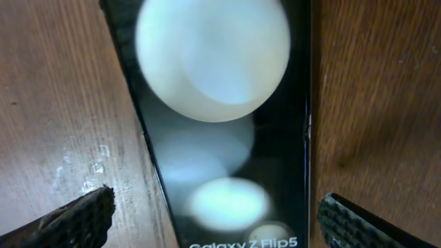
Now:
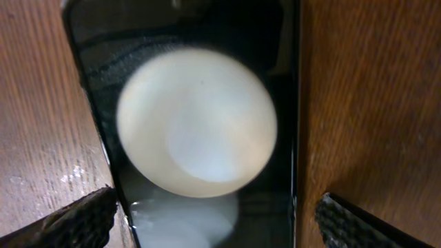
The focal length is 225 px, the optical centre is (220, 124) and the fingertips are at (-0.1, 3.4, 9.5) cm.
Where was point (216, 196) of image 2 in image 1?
[233, 120]
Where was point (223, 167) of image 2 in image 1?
[239, 88]
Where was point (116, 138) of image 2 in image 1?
[135, 64]
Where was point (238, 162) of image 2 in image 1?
[253, 81]
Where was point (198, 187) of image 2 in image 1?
[215, 110]
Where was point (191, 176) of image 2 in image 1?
[208, 98]
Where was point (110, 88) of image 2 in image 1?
[127, 8]
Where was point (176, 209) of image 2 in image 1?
[194, 136]
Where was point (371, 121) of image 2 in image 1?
[383, 35]
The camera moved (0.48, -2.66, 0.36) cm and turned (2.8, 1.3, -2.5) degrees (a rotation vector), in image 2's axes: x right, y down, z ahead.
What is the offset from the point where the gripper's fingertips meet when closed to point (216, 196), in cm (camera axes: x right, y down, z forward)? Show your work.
Match in image 1: (233, 120)
Lens distortion: small
Without the rotation = (233, 120) rotated by (-2.8, -1.3, 2.5) degrees = (228, 131)
Parallax in y = 131 - 196 = -65 px
Pixels from centre = 131 - 124 = 7 px
Depth = (focal length × move down - pixels from centre × move ahead) / parallax = (225 × (-2.66) - 7 × 0.36) / (-65) = (-598.5 - 2.52) / (-65) = -601.02 / (-65) = 9.2 cm
Right of the camera = (x - centre x) × depth / focal length = (216 - 220) × 9.2 / 225 = -0.2 cm
Down from the camera = (y - centre y) × depth / focal length = (196 - 124) × 9.2 / 225 = 2.9 cm
From the fingertips = (right, down, depth) - fingertips = (-0.2, 2.9, 9.2) - (-0.1, 3.4, 9.5) = (-0.1, -0.5, -0.3) cm
Is that point where the fingertips would close? yes
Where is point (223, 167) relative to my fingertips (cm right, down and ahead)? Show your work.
Match in image 1: (239, 88)
Lens distortion: small
Without the rotation = (239, 88) rotated by (-2.8, -1.3, 2.5) degrees = (235, 100)
Parallax in y = 100 - 167 = -67 px
Pixels from centre = 100 - 124 = -24 px
Depth = (focal length × move down - pixels from centre × move ahead) / parallax = (225 × (-2.66) - (-24) × 0.36) / (-67) = (-598.5 - (-8.64)) / (-67) = -589.86 / (-67) = 8.8 cm
Right of the camera = (x - centre x) × depth / focal length = (223 - 220) × 8.8 / 225 = 0.1 cm
Down from the camera = (y - centre y) × depth / focal length = (167 - 124) × 8.8 / 225 = 1.7 cm
From the fingertips = (right, down, depth) - fingertips = (0.1, 1.7, 8.8) - (-0.1, 3.4, 9.5) = (0.2, -1.7, -0.7) cm
Is that point where the fingertips would close? no
